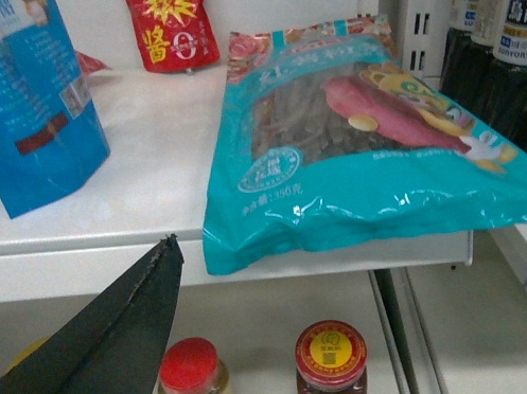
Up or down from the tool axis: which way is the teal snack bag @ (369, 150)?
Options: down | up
down
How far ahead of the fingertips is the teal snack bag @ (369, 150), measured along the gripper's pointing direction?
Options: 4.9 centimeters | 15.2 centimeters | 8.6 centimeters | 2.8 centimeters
15.2 centimeters
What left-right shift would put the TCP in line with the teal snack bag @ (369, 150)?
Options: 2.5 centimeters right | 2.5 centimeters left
2.5 centimeters right
